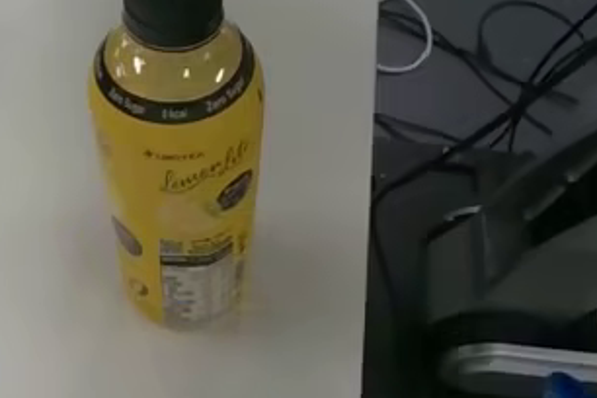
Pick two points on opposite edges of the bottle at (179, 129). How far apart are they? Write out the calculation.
Physical size ≈ 5.9 cm
Edge pixels: (99, 142), (264, 116)
Size in pixels = √((264 - 99)² + (142 - 116)²) = 167 px
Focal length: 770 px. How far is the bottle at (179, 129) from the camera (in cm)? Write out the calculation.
Depth = focal length × physical size / size in pixels = 770 × 5.9 / 167 = 27.2 cm
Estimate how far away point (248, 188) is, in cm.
30.0
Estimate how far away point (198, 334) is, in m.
0.381
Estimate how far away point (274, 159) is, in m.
0.445
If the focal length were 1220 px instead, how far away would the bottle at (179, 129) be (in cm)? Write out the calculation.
Depth = focal length × physical size / size in pixels = 1220 × 5.9 / 167 = 43.1 cm
